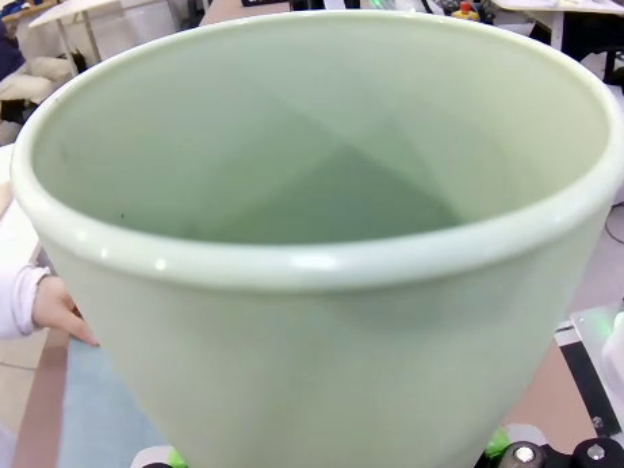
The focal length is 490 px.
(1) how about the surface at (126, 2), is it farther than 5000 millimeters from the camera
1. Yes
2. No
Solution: 2
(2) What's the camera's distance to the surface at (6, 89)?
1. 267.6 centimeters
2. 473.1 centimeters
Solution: 1
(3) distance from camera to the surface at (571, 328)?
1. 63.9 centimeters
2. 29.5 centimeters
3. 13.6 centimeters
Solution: 1
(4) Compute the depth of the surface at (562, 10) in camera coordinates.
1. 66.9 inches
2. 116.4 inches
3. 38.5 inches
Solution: 1
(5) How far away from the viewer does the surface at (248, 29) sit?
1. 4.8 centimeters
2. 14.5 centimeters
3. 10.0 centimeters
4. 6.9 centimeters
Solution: 3
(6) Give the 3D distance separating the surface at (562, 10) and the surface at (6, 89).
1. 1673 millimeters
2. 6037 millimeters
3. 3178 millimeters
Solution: 3
